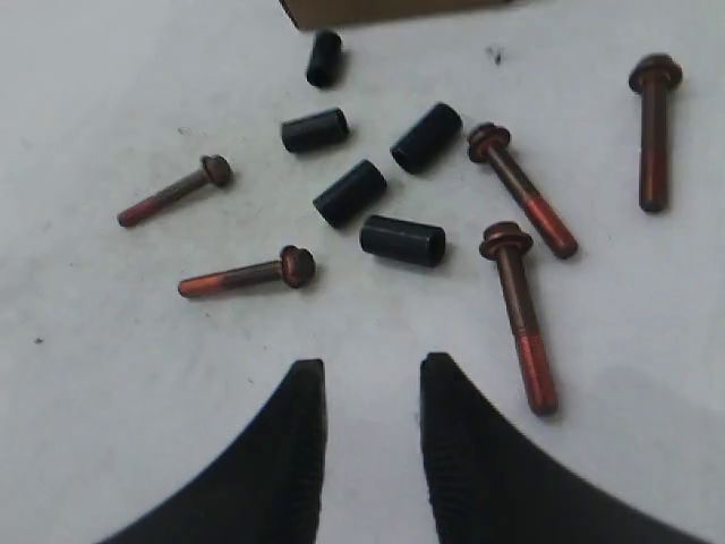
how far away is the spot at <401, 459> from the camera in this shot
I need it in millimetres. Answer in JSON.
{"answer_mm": 198}
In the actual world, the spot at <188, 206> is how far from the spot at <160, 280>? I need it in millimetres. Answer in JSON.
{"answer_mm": 49}
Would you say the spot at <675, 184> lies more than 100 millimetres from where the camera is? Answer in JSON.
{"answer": true}
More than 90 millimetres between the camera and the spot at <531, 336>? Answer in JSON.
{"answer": true}
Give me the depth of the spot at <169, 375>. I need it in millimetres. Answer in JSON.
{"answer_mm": 257}
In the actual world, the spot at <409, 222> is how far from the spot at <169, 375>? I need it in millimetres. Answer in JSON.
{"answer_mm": 131}
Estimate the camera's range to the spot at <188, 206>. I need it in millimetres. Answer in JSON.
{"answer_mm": 322}
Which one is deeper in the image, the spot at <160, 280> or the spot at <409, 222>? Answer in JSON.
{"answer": "spot at <160, 280>"}
